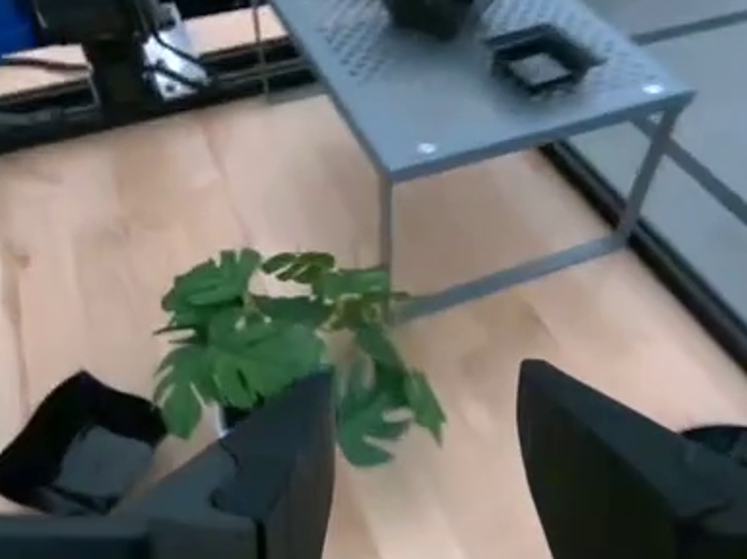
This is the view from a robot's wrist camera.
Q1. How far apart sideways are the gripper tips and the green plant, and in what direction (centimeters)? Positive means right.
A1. -6.8

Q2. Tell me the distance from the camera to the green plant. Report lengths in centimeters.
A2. 32.3

